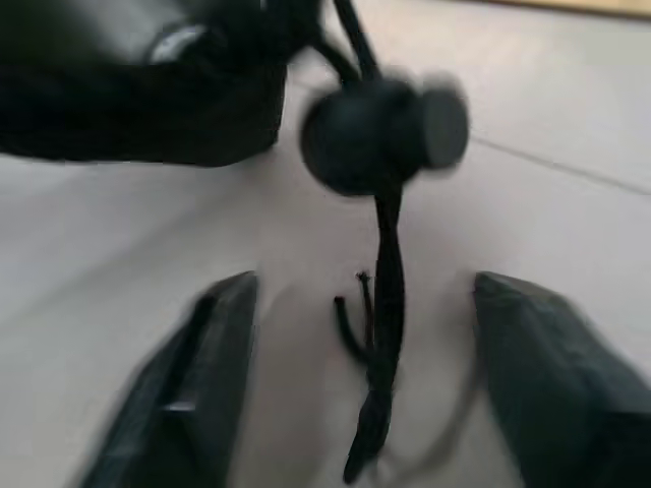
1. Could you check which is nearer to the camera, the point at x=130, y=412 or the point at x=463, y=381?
The point at x=130, y=412
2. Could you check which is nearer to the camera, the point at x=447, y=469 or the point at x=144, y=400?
The point at x=144, y=400
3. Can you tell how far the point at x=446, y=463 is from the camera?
8.3 cm
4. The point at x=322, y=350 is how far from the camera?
10.2 cm
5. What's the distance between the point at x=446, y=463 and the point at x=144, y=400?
6.2 cm
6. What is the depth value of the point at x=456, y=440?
8.6 cm
